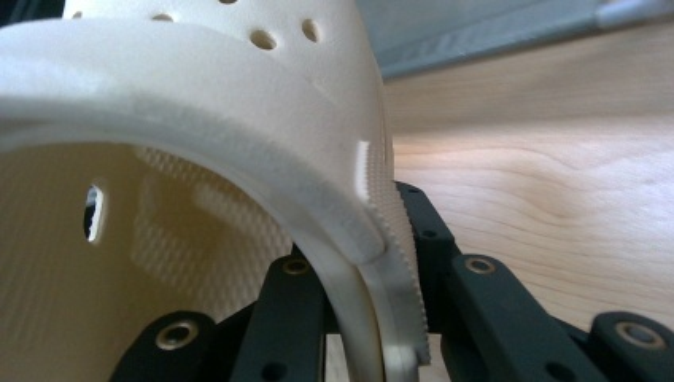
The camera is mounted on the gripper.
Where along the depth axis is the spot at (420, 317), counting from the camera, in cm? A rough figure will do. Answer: ~7 cm
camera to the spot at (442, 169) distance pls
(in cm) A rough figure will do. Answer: ~23 cm
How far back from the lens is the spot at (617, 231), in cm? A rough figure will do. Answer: ~15 cm
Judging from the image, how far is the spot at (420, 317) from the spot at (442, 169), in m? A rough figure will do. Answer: ~0.18 m
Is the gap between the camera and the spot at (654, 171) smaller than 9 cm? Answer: no
